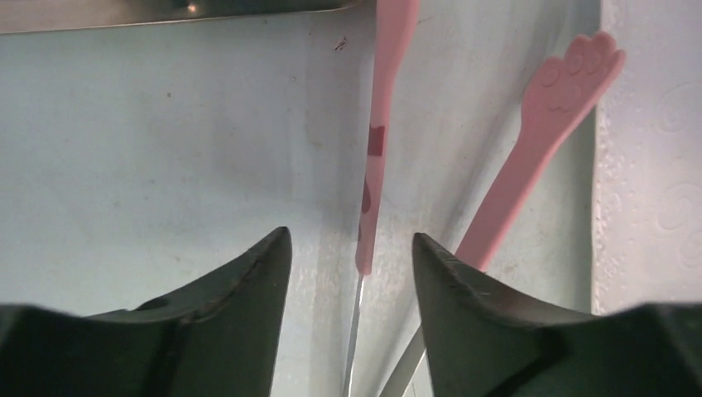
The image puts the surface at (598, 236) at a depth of 7.6 inches.
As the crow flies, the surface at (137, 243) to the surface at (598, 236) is 9.1 inches.
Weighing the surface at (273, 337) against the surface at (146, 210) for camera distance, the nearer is the surface at (273, 337).
